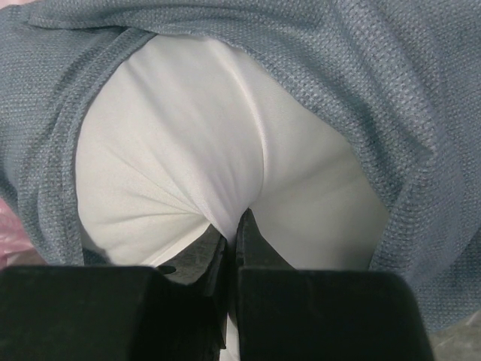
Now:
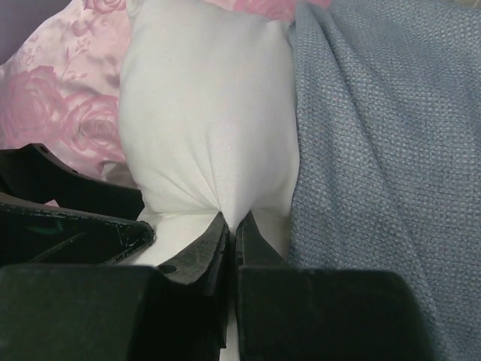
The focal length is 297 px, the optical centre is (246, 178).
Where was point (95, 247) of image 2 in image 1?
out of view
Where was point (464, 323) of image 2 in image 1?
out of view
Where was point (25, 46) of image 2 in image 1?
out of view
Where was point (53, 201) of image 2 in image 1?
out of view
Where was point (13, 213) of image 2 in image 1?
out of view
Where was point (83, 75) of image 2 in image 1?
out of view
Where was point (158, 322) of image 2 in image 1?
on the gripper
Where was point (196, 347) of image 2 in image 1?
on the gripper
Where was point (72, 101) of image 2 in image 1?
out of view
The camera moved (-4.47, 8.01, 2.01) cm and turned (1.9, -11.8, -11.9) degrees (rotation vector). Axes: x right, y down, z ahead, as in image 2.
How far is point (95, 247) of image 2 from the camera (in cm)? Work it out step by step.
Match in image 1: out of view, so can't triangulate
Depth ≈ 16.7 cm
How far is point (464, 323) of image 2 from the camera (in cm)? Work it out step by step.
Match in image 1: out of view, so can't triangulate
Depth ≈ 15.3 cm
